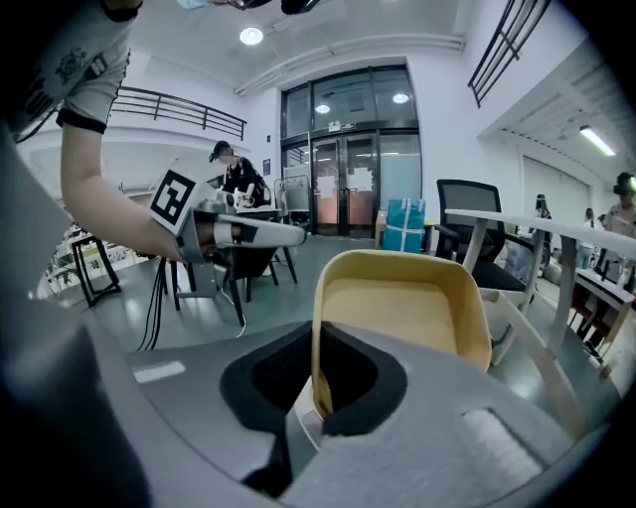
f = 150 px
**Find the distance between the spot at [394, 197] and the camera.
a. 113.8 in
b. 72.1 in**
a

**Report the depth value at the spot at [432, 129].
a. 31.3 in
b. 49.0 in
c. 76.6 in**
c

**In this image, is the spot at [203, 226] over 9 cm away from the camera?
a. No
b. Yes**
b

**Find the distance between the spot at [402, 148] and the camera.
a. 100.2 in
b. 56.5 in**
a

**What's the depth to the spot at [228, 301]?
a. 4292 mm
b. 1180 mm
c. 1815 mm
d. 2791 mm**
b

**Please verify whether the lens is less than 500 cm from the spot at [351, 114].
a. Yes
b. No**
a

